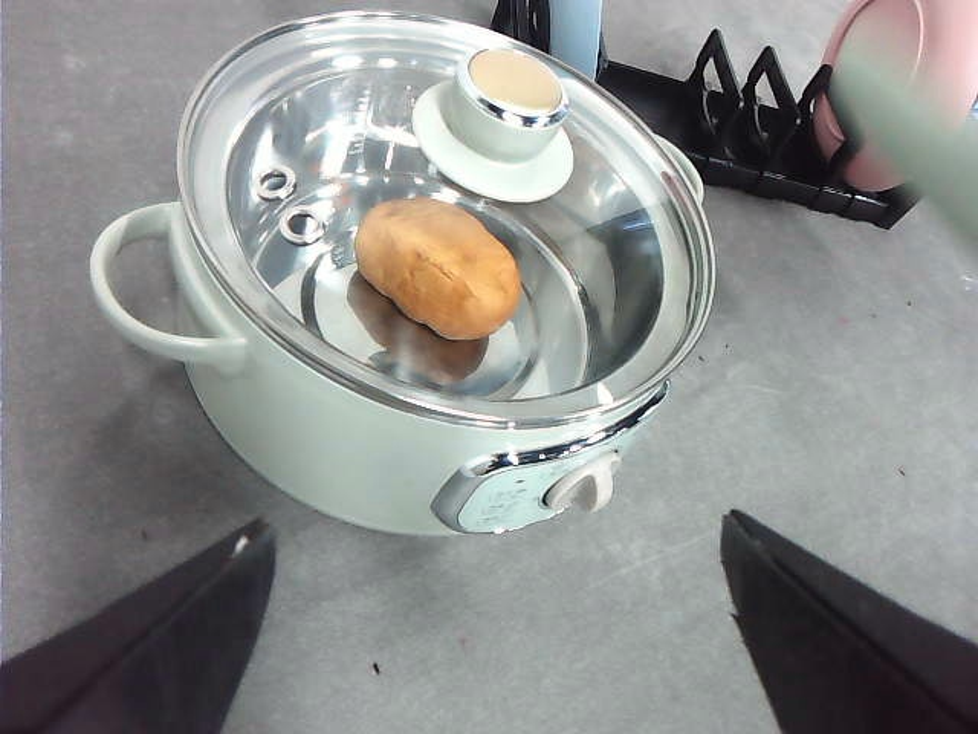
<question>Measure longest side of the potato @ (430,256). I need it in m. Digits only.</question>
<answer>0.090</answer>
